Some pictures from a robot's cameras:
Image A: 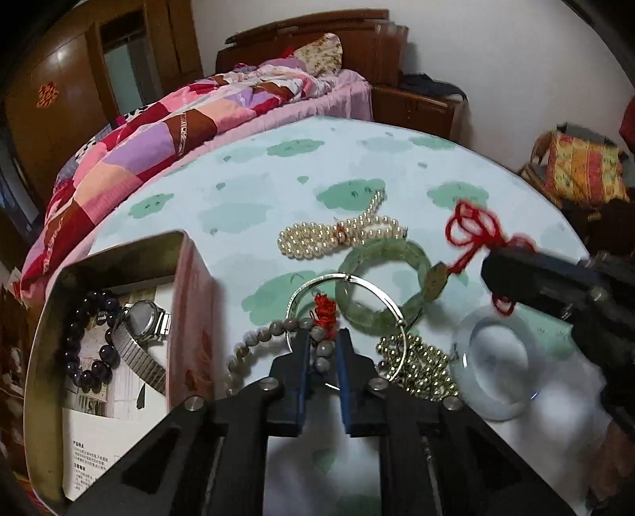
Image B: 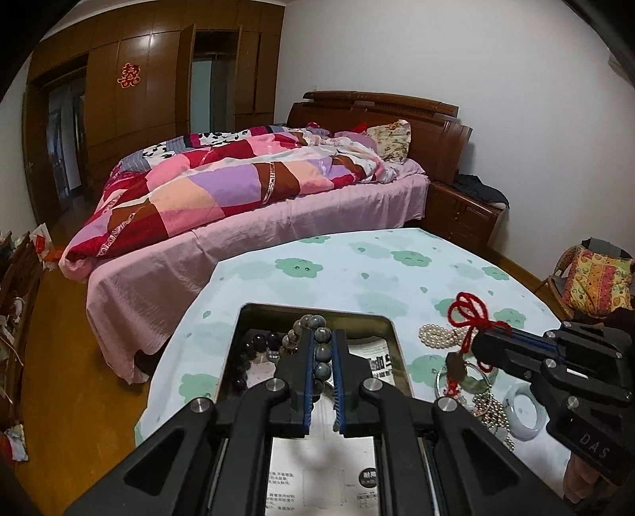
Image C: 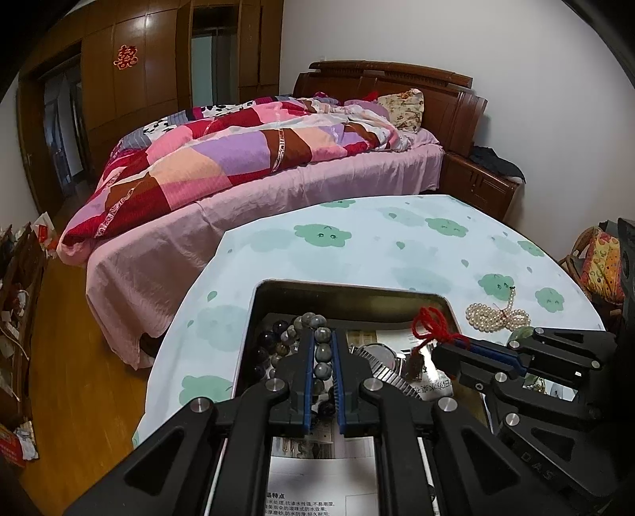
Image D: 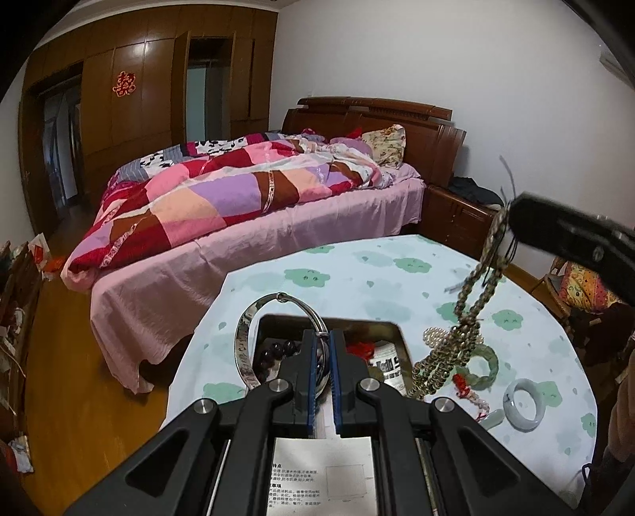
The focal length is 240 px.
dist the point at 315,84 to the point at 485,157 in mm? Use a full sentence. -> Between the point at 315,84 and the point at 485,157, the distance is 2027 mm.
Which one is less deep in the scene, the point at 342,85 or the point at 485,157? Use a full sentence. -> Of the point at 342,85 and the point at 485,157, the one in front from the camera's view is the point at 485,157.
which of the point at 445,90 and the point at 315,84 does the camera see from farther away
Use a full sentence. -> From the camera's viewpoint, the farther of the point at 445,90 and the point at 315,84 is the point at 315,84.
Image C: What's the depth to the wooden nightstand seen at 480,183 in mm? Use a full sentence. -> The wooden nightstand seen at 480,183 is at a depth of 1197 mm.
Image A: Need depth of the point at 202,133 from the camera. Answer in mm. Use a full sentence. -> The camera is separated from the point at 202,133 by 691 mm.
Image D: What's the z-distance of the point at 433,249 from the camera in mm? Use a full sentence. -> From the lens, the point at 433,249 is about 455 mm away.
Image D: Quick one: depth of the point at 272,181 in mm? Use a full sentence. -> The camera is separated from the point at 272,181 by 925 mm.
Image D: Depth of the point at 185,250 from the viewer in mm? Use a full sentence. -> The estimated depth of the point at 185,250 from the camera is 670 mm.
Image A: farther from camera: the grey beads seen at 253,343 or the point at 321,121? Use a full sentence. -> Of the grey beads seen at 253,343 and the point at 321,121, the one farther from the camera is the point at 321,121.
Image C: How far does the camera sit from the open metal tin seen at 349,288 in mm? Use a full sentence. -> The open metal tin seen at 349,288 lies at roughly 173 mm from the camera.
